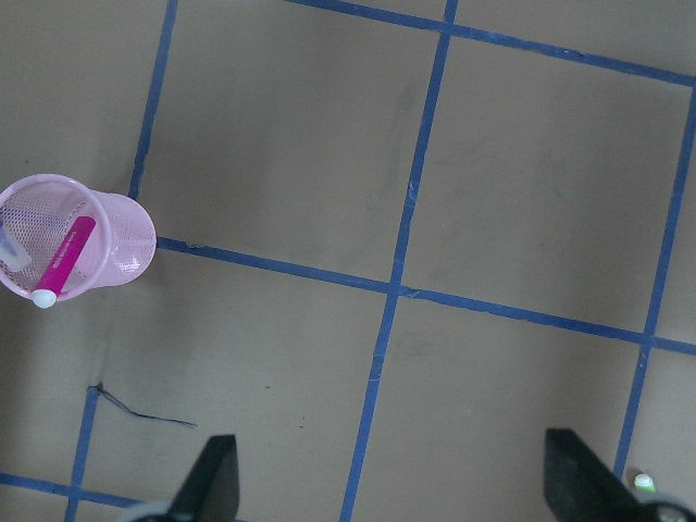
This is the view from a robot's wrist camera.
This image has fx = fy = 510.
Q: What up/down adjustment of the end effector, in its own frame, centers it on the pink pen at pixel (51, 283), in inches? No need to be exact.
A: up by 1in
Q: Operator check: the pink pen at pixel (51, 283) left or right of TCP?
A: left
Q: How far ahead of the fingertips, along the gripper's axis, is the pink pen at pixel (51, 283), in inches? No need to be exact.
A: roughly 7in
